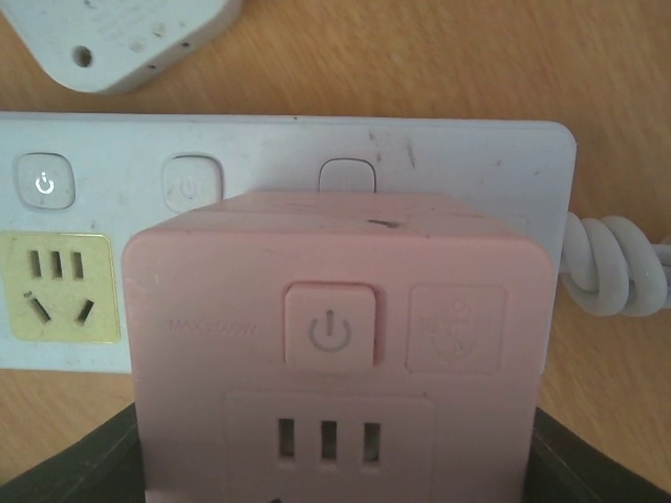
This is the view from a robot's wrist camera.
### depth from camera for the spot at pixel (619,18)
5.0 in.

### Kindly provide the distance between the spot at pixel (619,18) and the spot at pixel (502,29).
1.4 in.

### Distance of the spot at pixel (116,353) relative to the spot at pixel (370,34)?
5.0 in.

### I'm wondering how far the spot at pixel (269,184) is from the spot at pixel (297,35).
2.1 in.

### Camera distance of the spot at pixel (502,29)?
5.0 in.

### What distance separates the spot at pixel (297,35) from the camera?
5.1 in.

